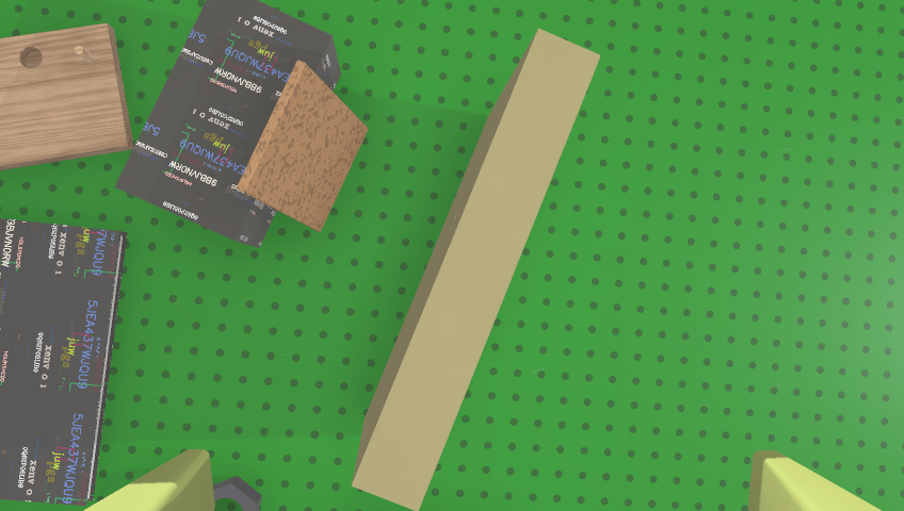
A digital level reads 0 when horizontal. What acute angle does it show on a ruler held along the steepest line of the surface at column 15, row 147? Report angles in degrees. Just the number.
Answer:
0
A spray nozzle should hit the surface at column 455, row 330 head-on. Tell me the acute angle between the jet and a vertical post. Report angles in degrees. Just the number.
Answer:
0
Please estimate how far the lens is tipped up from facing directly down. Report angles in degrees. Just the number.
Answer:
5
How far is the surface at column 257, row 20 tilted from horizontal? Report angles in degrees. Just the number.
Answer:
0
